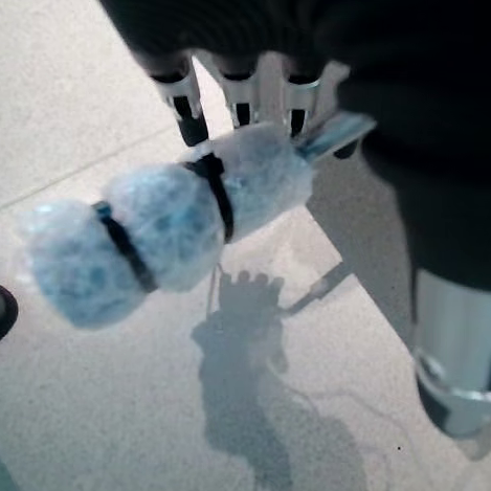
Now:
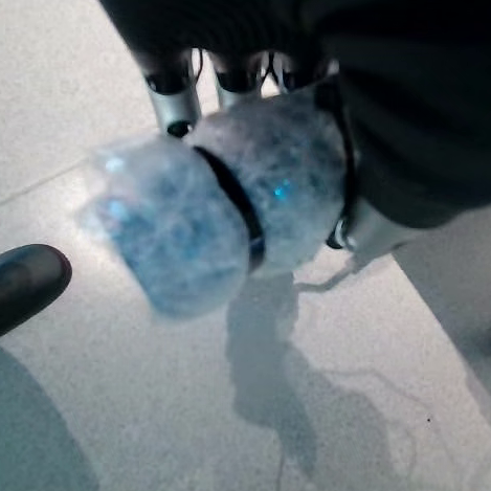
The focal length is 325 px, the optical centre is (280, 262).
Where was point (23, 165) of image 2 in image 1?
out of view
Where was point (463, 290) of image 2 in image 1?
hidden
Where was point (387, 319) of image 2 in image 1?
[355, 346]
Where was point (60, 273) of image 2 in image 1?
[4, 313]
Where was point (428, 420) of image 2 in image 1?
[399, 447]
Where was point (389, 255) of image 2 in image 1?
[355, 279]
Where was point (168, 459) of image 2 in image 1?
out of view
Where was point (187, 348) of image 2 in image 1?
[146, 387]
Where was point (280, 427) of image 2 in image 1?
[246, 467]
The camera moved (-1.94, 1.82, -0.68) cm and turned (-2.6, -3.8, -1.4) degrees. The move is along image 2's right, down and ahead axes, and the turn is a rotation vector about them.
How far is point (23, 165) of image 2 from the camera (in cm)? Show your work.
Match in image 1: out of view, so can't triangulate
Depth ~ 39.2 cm
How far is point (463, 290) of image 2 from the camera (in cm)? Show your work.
Match in image 1: hidden, so can't triangulate
Depth ~ 50.2 cm
